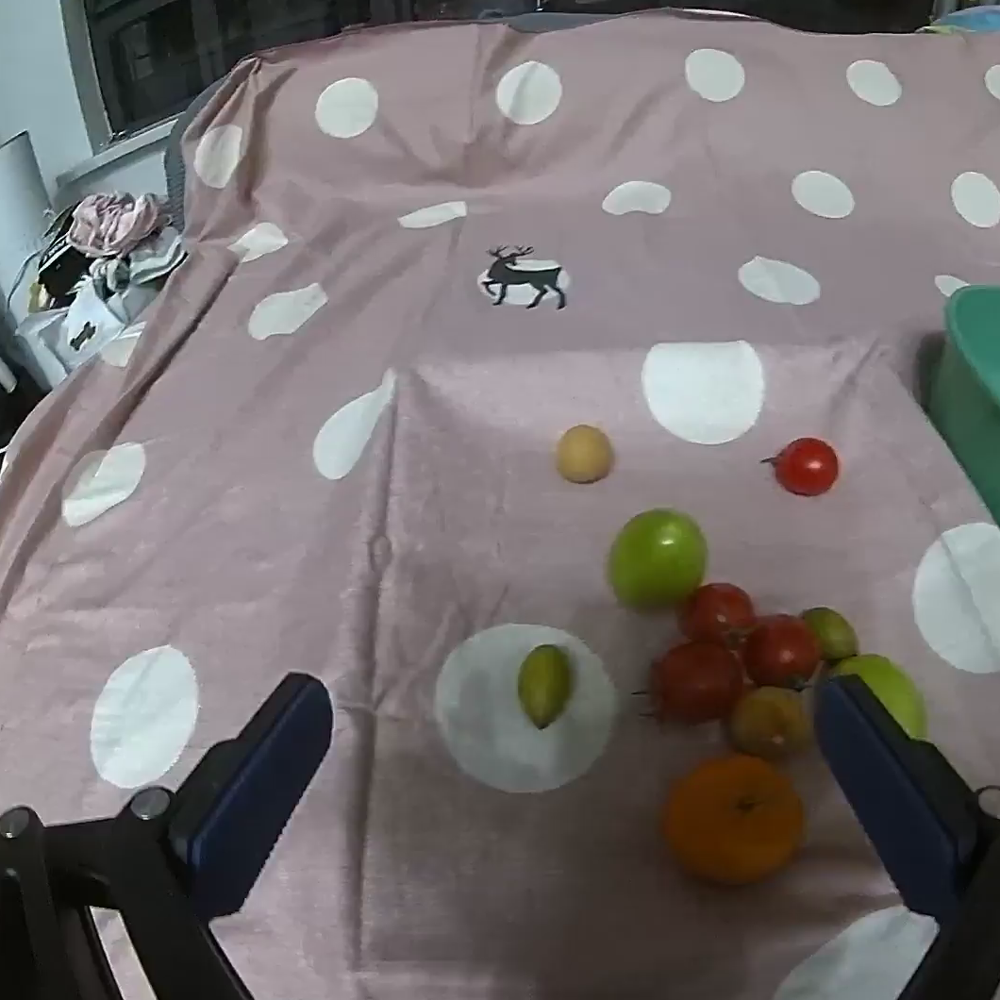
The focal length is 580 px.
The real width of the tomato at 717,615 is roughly one inch.
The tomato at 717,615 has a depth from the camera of eight inches.
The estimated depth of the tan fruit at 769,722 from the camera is seven inches.
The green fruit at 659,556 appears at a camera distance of eight inches.
